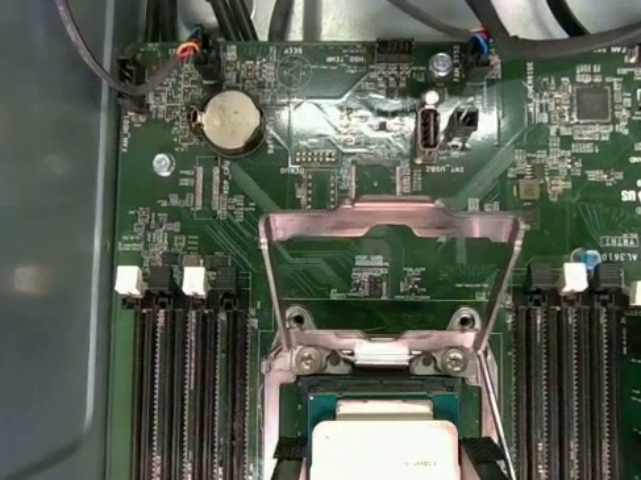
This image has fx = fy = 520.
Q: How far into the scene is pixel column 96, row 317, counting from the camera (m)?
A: Close to 0.172 meters.
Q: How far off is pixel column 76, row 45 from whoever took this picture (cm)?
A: It's 15.6 centimeters away.
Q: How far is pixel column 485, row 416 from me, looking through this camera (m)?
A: Estimated at 0.163 meters.
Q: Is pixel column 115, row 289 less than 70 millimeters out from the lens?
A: no
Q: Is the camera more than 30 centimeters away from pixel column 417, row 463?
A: no
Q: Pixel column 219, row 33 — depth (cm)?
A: Looks like 20.2 centimeters.
